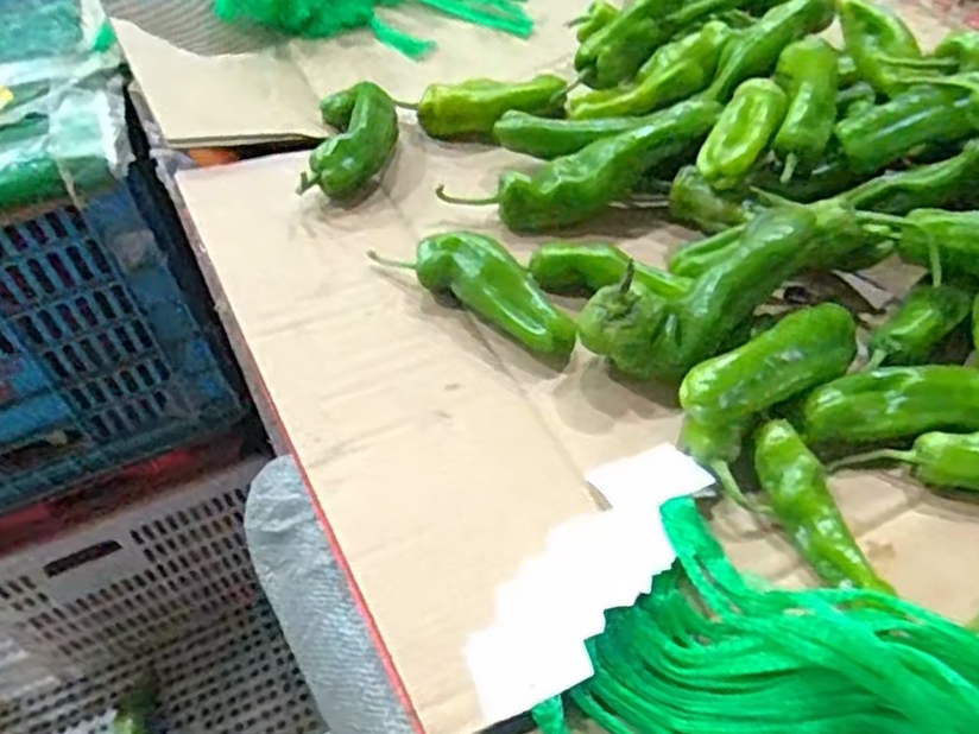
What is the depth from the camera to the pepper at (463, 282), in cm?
58.8
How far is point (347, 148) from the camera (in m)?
0.666
